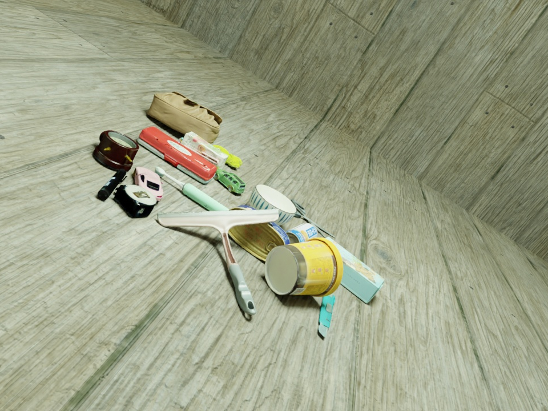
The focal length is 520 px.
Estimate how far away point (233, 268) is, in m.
0.933
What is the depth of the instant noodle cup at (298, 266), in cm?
101.5
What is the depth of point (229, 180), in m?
1.306
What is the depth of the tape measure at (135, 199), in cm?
97.2
